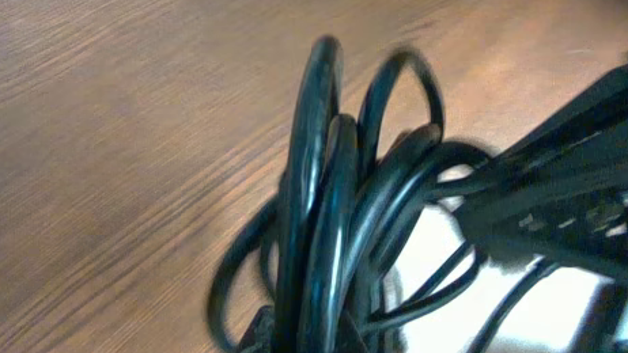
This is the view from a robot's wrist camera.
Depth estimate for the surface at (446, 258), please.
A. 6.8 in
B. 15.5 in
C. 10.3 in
B.
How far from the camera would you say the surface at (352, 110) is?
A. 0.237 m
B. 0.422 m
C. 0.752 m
B.
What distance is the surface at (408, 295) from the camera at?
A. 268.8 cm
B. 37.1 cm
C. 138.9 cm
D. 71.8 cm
B.
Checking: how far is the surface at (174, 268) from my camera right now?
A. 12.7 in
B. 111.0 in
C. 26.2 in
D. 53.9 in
A.
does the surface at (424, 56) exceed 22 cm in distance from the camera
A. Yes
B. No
A.
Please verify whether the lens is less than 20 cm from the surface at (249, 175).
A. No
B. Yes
A.
